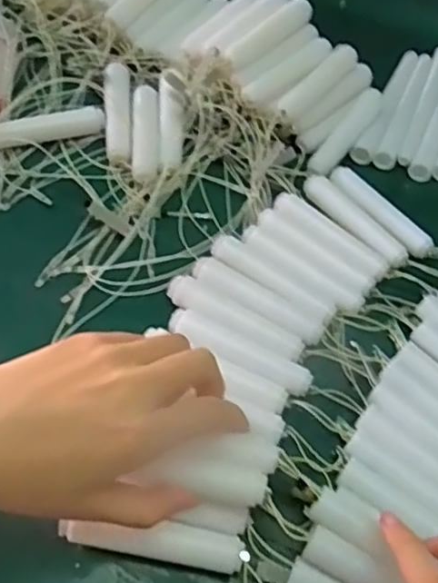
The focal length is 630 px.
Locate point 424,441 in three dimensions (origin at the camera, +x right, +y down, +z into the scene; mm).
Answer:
(115, 84, 345)

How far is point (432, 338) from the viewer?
14.99 inches

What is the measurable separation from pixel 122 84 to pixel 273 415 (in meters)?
0.290

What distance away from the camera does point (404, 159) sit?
18.60 inches

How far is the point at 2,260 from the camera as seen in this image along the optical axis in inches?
16.49

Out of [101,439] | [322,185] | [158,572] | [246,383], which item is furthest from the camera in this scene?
[322,185]

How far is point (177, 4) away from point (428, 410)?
0.392 m

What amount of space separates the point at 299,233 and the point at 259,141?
93mm

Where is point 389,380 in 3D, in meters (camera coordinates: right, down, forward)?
(0.099, 0.052, 0.359)

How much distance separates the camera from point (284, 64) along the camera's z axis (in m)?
0.473

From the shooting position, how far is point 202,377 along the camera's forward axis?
30.4 cm

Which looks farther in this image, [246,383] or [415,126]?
[415,126]

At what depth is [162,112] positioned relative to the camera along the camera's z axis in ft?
1.563

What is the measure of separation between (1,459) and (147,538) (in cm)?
8.9

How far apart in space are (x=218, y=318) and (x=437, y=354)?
13.5cm

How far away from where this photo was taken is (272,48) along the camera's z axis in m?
0.472

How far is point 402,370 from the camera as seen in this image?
0.364 metres

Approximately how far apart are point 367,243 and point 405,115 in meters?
0.142

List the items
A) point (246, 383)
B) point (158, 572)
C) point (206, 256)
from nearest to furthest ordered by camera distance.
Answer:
point (158, 572), point (246, 383), point (206, 256)

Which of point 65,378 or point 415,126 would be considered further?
point 415,126

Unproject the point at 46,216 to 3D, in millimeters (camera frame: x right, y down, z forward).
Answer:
(-118, -52, 444)

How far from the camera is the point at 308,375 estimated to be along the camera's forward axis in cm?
36.4

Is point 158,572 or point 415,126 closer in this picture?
point 158,572
